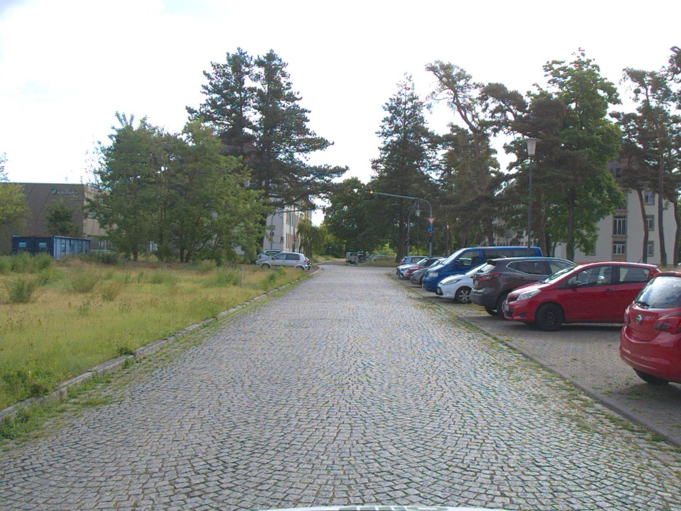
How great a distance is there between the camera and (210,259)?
47.8 m

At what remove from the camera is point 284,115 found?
6686 cm

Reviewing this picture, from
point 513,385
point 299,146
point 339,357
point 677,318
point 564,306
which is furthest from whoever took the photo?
point 299,146

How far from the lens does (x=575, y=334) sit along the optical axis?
1465 cm

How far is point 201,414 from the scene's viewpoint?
698cm

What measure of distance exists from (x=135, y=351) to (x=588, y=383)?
21.5 feet

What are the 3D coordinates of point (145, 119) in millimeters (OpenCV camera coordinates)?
(-13877, -9191, 49255)

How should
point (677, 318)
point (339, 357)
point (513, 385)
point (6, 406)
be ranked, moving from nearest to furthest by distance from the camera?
point (6, 406) < point (677, 318) < point (513, 385) < point (339, 357)

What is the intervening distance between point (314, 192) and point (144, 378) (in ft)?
190

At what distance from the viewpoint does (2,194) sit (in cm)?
7804

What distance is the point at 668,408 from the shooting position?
765 centimetres

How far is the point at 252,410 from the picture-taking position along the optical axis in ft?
23.0

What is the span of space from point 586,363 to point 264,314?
9567 millimetres

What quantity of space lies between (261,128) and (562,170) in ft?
101

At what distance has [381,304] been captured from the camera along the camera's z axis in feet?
75.4

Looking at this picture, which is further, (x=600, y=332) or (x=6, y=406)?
(x=600, y=332)

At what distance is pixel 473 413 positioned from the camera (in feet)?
22.4

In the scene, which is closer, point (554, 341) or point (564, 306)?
point (554, 341)

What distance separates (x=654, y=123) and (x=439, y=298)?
57082 mm

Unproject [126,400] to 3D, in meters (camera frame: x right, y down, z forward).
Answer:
(-2.39, 1.54, 7.77)

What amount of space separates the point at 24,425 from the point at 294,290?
2440cm

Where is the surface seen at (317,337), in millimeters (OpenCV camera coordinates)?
(-432, 1481, 13123)

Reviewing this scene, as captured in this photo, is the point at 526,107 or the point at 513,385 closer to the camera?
the point at 513,385
